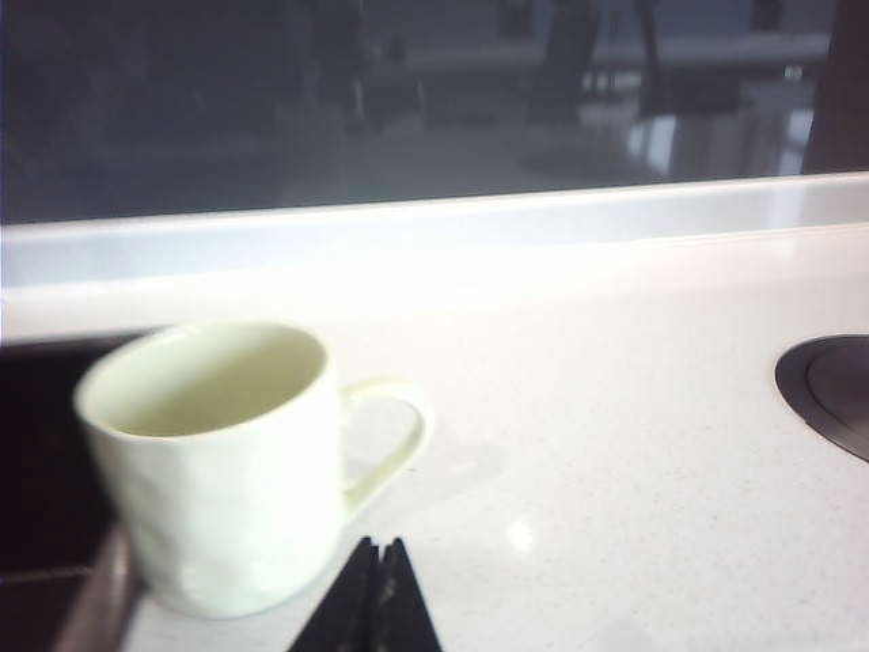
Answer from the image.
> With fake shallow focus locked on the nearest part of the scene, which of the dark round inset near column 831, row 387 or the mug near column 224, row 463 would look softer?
the dark round inset
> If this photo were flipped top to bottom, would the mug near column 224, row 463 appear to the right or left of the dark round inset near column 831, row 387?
left
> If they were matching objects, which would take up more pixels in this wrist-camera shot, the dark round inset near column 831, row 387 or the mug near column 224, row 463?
the mug
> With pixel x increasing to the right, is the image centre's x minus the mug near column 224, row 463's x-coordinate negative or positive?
positive
